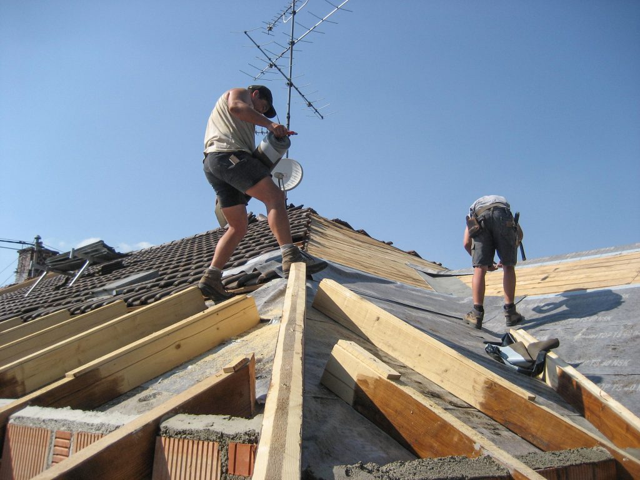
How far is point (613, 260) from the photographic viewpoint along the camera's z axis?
4707 millimetres

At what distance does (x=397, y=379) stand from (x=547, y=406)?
3.21 ft

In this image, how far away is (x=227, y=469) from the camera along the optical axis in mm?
1163

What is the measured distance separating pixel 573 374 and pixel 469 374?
729mm

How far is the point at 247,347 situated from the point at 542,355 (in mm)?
1560

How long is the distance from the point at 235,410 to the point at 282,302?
1.39 meters

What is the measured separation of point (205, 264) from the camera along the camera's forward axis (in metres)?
5.38

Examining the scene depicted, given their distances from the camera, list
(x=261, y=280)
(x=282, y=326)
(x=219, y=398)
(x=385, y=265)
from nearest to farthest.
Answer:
(x=219, y=398), (x=282, y=326), (x=261, y=280), (x=385, y=265)

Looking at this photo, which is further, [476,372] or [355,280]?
[355,280]

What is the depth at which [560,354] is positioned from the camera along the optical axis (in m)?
3.05

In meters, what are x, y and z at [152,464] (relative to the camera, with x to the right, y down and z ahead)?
(-0.43, 0.57, 1.25)

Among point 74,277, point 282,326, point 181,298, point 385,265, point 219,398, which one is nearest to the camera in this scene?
point 219,398

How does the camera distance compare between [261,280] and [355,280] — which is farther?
[355,280]

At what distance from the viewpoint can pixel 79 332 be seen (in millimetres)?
2949

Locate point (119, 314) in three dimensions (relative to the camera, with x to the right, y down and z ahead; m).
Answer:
(-1.34, 0.50, 3.27)

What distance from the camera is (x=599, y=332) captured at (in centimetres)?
320

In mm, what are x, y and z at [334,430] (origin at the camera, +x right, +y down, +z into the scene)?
(40, 542, 1389)

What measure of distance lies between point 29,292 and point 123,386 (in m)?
8.48

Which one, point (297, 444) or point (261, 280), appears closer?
point (297, 444)

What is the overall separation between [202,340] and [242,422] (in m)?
1.15

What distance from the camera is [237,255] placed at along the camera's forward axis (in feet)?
16.8

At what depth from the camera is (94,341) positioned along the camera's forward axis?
237cm

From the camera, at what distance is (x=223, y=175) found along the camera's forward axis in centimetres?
332
